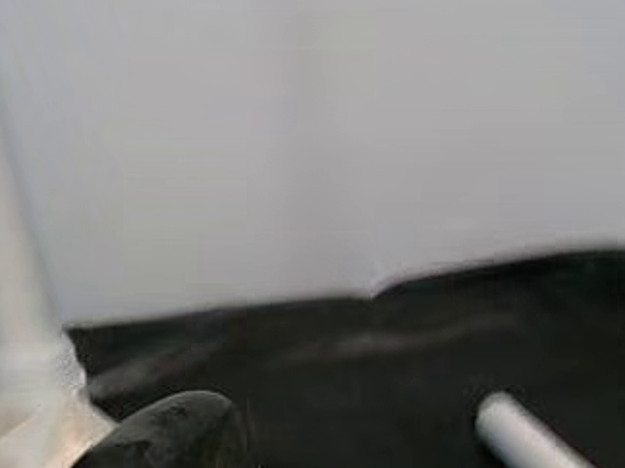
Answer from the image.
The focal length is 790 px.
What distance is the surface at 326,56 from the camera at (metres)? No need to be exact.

0.57 m.

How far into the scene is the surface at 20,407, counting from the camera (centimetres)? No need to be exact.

39 cm.

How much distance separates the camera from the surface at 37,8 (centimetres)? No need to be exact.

52 cm.

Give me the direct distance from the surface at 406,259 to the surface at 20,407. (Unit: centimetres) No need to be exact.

32 cm.

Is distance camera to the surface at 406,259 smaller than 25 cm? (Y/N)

N.

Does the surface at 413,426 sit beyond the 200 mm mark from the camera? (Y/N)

Y.

